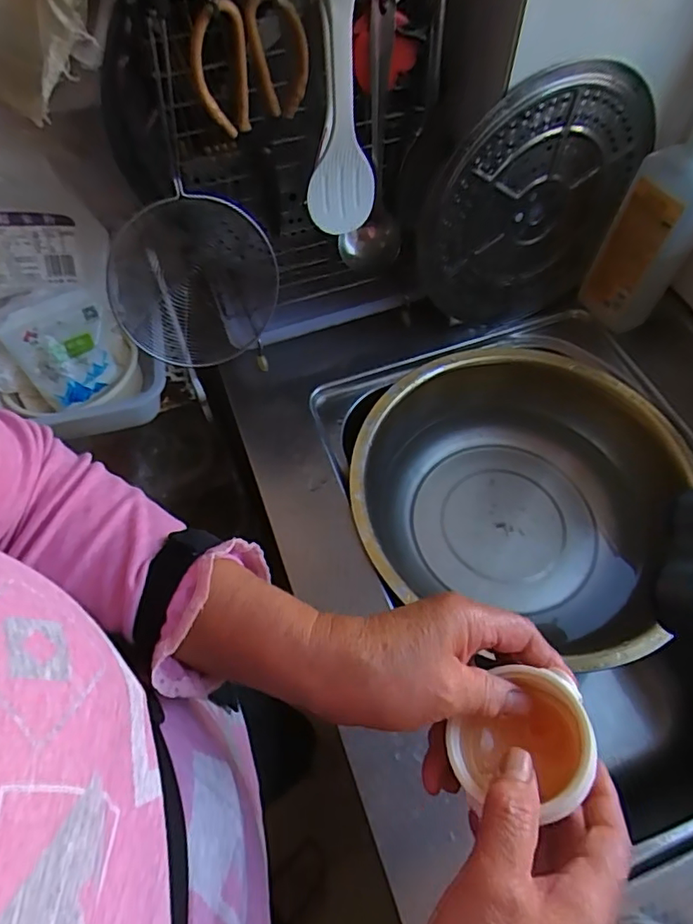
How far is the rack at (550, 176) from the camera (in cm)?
63.4
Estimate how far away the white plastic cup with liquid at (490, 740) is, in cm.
27.4
